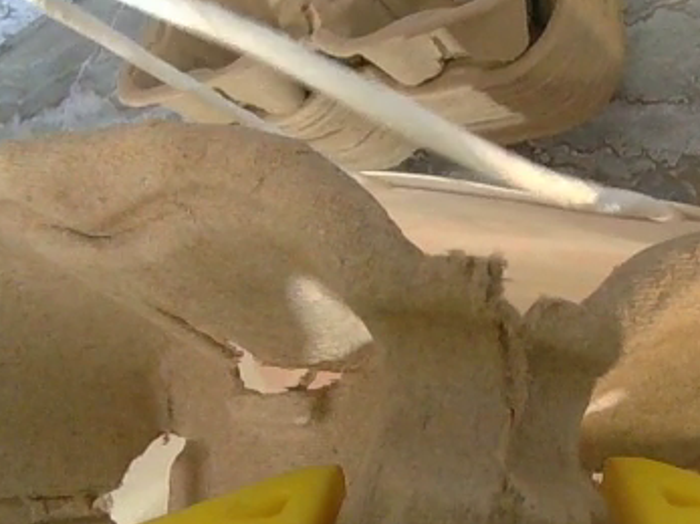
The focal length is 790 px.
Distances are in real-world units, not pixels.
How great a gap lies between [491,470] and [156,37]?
0.366 meters

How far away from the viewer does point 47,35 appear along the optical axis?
0.772m

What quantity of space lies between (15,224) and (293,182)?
0.140 feet

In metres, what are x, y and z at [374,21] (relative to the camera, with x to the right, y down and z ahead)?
(0.010, -0.104, 0.336)

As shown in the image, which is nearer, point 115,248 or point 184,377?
point 115,248

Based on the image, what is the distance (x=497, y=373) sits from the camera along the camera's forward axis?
0.085 metres

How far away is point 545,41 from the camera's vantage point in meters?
0.309

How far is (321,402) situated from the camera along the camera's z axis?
12.6 centimetres

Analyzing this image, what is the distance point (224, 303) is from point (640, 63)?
353 mm

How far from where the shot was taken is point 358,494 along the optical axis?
83 millimetres

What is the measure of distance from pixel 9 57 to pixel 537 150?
0.589 metres

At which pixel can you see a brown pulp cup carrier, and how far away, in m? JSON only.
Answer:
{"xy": [126, 327], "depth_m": 0.130}

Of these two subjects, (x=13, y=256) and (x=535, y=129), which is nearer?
(x=13, y=256)

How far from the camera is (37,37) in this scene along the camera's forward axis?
0.782 m

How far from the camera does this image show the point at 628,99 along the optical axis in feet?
1.330

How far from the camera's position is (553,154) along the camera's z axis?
0.427 m

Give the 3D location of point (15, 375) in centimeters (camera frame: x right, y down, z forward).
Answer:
(-5.0, 1.7, 12.8)

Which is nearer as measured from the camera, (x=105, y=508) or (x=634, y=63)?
(x=105, y=508)
